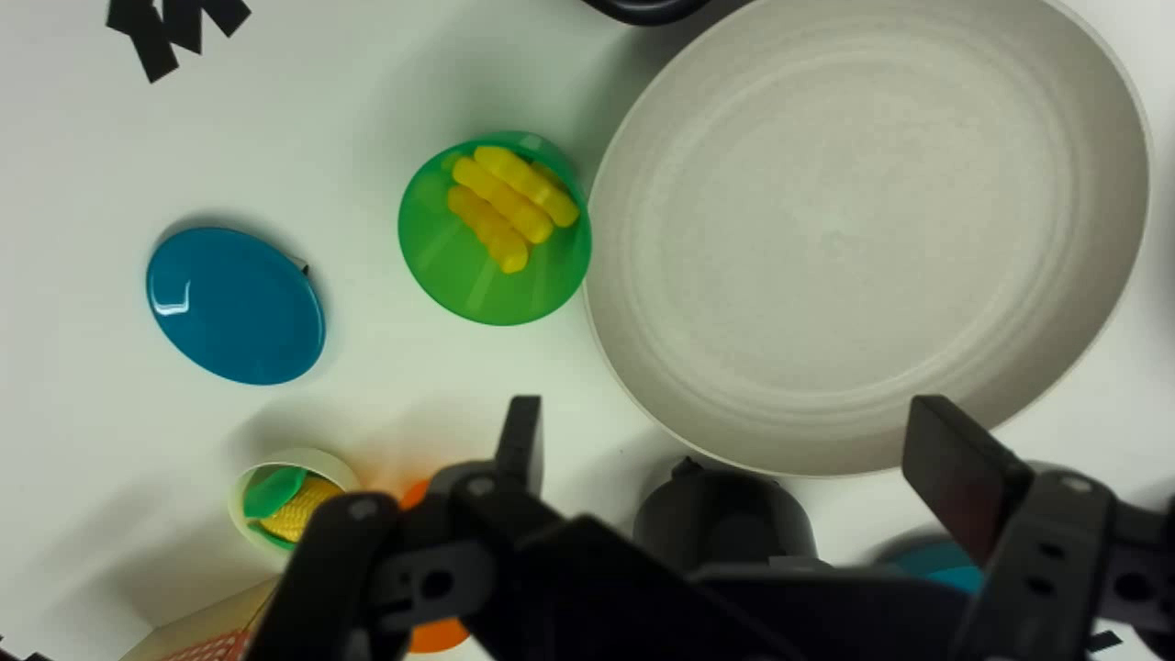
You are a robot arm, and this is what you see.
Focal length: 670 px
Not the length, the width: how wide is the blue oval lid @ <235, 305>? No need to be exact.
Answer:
99 mm
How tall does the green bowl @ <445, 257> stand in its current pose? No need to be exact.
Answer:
70 mm
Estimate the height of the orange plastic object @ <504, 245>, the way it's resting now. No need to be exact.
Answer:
62 mm
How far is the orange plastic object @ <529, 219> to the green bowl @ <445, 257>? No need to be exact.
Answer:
40 mm
